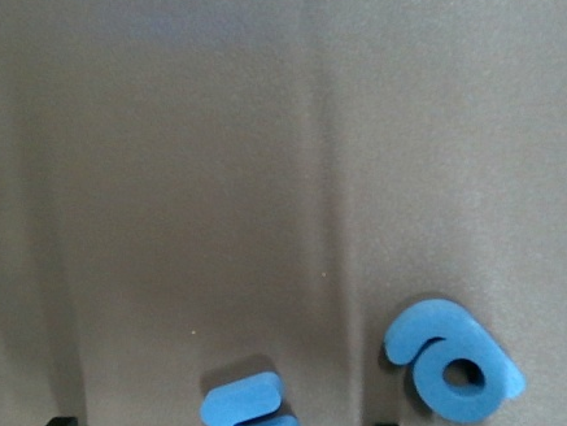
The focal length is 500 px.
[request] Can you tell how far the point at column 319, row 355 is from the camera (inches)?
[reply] About 5.4 inches
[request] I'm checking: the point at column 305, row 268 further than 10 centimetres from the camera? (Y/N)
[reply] Y
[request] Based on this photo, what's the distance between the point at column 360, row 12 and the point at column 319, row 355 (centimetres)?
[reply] About 9.0 centimetres
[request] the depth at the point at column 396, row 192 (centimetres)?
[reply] About 13.2 centimetres
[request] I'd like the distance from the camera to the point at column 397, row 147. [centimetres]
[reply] About 13.1 centimetres
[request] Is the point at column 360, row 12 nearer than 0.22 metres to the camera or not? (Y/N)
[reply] Y
